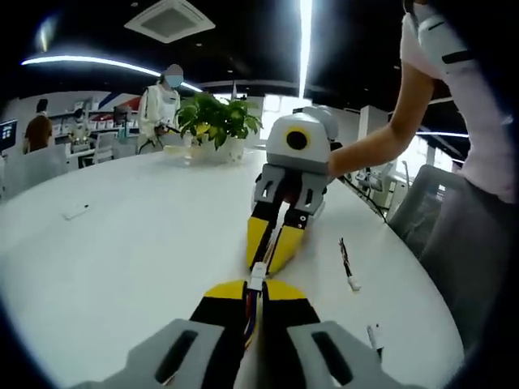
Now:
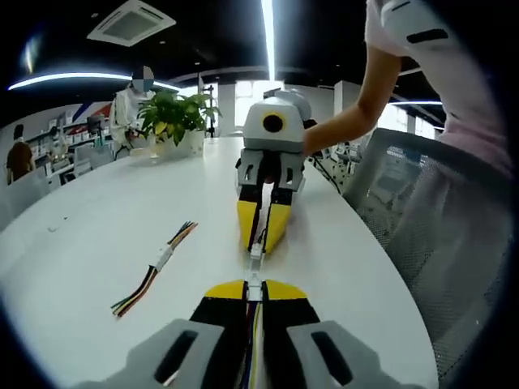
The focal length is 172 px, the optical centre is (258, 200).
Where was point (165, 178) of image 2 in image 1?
[208, 183]
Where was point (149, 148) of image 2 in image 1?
[185, 148]
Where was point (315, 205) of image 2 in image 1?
[370, 232]
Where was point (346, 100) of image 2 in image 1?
[371, 125]
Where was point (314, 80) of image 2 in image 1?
[341, 102]
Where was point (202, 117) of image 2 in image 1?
[243, 124]
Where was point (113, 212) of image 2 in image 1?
[151, 212]
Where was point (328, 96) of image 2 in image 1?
[353, 119]
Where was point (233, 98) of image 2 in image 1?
[261, 111]
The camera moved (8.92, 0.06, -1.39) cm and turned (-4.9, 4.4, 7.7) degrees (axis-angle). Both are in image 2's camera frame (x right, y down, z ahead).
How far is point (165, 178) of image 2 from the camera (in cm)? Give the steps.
In image 1: (208, 183)
Lens distortion: too large to triangulate
Depth by eye ≈ 42.7 cm
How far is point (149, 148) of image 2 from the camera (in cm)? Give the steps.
In image 1: (185, 148)
Lens distortion: too large to triangulate
Depth by eye ≈ 60.5 cm
